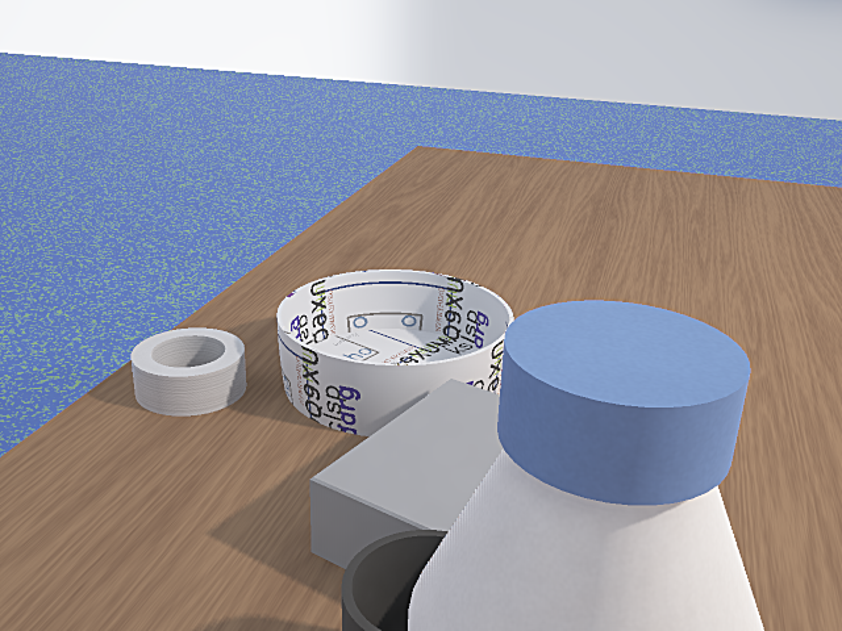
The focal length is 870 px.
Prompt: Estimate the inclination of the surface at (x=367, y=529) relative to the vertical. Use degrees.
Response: 0

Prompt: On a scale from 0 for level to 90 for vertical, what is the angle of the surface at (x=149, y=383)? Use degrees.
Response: 90

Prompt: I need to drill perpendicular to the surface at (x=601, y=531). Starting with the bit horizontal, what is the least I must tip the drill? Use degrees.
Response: 24

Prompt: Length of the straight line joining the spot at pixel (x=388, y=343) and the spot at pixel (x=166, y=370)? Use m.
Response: 0.113

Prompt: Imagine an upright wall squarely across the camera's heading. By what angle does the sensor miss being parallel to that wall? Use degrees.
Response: 24

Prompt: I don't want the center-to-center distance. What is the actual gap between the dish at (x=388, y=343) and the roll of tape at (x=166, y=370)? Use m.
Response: 0.015

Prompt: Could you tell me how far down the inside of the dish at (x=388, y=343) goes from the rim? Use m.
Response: 0.031

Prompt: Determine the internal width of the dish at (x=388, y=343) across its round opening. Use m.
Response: 0.102

